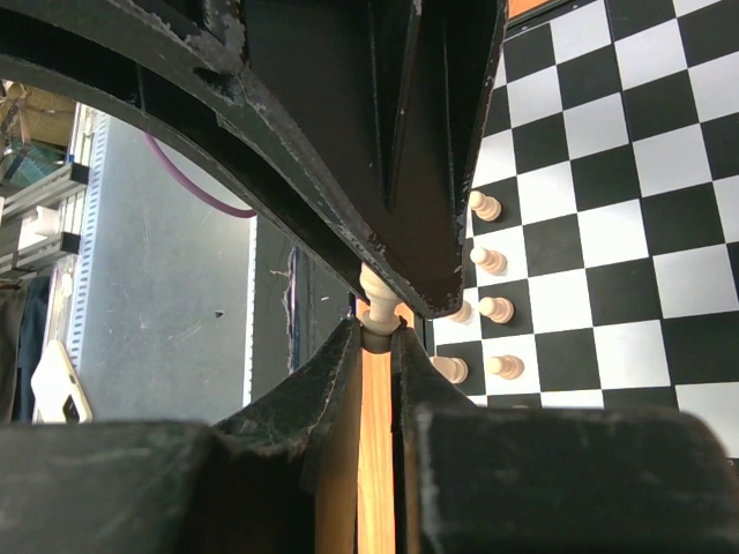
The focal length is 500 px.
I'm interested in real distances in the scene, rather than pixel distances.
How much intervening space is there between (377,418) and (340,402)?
305 millimetres

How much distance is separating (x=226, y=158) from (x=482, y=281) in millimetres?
238

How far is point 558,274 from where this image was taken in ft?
0.983

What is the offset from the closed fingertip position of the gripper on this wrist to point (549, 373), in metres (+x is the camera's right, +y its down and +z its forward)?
(0.106, 0.041, 0.143)

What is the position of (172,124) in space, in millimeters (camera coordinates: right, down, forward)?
(-44, -35, 114)

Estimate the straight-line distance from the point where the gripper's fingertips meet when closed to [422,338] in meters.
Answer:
0.203

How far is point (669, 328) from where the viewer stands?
25.7 cm

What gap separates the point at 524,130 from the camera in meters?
0.330

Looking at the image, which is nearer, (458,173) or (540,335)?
(458,173)

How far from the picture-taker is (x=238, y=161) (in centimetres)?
12.3

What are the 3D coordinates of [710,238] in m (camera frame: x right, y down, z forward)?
(0.183, -0.021, 0.253)

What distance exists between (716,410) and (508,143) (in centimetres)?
20.3

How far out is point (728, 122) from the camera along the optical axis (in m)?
0.257

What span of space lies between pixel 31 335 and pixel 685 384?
0.977 meters

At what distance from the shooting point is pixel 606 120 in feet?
0.976

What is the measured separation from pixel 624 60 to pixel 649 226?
0.359ft

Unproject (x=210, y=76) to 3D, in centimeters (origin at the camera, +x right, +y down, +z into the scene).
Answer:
(-2.6, -3.3, 8.2)

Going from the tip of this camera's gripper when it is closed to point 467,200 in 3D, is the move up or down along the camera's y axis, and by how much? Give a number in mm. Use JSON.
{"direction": "up", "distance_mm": 36}

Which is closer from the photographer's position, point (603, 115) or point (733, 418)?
point (733, 418)

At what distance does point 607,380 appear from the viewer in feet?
0.891

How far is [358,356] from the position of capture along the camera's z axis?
0.127 metres

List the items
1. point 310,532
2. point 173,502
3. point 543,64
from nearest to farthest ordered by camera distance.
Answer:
point 173,502 → point 310,532 → point 543,64

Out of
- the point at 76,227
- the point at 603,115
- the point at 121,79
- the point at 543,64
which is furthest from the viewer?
the point at 76,227

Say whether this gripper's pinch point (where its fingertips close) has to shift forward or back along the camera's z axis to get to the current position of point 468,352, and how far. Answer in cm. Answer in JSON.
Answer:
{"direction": "forward", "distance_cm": 17.8}

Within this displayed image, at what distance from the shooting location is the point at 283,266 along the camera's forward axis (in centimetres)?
47.7

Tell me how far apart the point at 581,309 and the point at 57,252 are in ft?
2.475

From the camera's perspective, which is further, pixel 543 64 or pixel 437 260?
pixel 543 64
